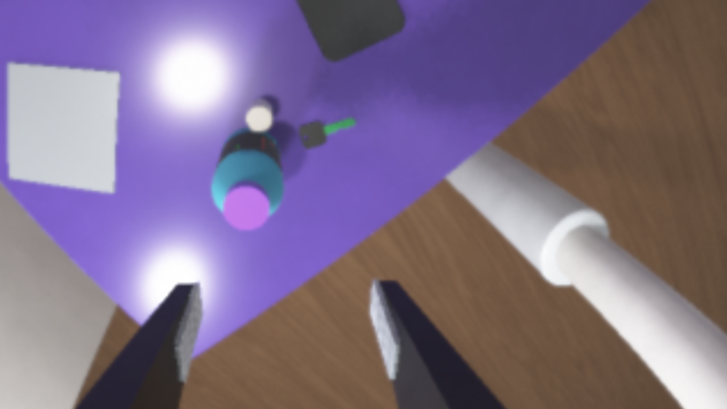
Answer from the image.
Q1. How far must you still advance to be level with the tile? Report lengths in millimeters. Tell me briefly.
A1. Roughly 251mm.

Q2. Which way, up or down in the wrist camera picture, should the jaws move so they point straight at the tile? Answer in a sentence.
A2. Go up.

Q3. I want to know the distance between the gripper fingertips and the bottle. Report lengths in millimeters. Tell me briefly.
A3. 161mm in a straight line.

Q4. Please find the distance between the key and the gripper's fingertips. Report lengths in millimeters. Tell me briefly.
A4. 262mm in a straight line.

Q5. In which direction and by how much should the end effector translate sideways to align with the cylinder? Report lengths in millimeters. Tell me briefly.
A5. 20mm left or so.

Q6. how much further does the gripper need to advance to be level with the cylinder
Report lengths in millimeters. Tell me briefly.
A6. Roughly 225mm.

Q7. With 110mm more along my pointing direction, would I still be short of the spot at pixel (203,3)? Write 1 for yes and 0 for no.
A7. 1

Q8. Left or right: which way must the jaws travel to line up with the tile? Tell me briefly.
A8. Left, no doubt.

